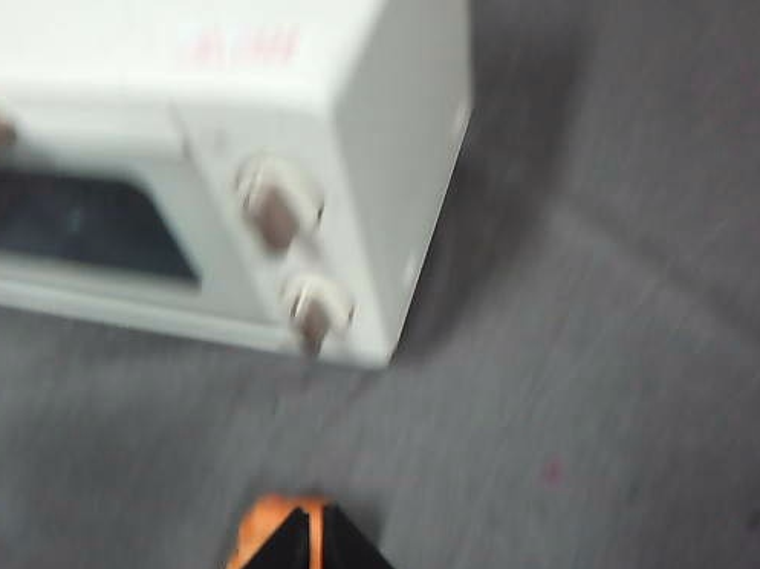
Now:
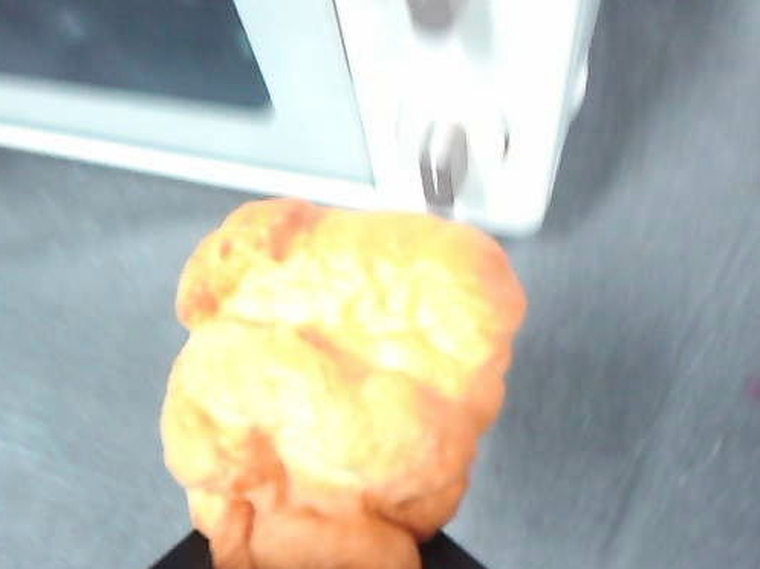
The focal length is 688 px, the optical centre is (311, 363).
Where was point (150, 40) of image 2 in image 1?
[125, 234]
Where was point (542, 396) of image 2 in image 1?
[399, 481]
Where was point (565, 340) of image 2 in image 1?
[417, 440]
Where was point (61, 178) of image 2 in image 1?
[59, 324]
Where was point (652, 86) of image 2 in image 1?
[484, 266]
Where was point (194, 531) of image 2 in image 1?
on the gripper
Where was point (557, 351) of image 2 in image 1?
[411, 448]
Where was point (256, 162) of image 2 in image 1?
[198, 313]
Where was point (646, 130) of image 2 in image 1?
[478, 296]
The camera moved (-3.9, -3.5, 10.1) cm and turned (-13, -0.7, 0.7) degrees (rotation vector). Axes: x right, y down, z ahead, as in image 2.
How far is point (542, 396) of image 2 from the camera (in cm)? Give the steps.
In image 1: (399, 481)
Lens distortion: small
Without the rotation = (399, 481) rotated by (13, 0.7, -0.7) degrees = (407, 323)
Disparity in x = 407 - 542 = -135 px
Pixels from centre = 407 - 311 = 96 px
Depth = (focal length * move right - pixels from centre * move ahead) / disparity = (688 * (-3.9) - 96 * 10.1) / (-135) = (-2683.2 - 969.6) / (-135) = -3652.8 / (-135) = 27.1 cm
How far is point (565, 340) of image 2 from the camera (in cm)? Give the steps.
In image 1: (417, 440)
Lens distortion: small
Without the rotation = (417, 440) rotated by (13, 0.7, -0.7) degrees = (426, 282)
Disparity in x = 426 - 565 = -139 px
Pixels from centre = 426 - 311 = 115 px
Depth = (focal length * move right - pixels from centre * move ahead) / disparity = (688 * (-3.9) - 115 * 10.1) / (-139) = (-2683.2 - 1161.5) / (-139) = -3844.7 / (-139) = 27.7 cm
